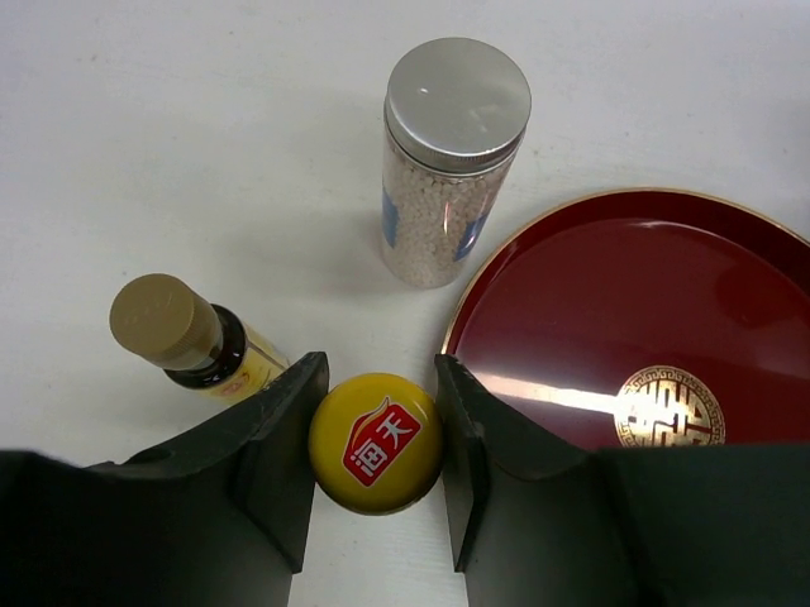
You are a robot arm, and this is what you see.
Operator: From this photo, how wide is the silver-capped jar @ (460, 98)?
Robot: approximately 2.1 inches
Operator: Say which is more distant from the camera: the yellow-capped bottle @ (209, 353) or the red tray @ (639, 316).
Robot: the red tray
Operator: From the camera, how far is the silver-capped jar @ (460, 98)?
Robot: approximately 7.6 inches
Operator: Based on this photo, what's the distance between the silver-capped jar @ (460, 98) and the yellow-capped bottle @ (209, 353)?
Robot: approximately 5.4 inches
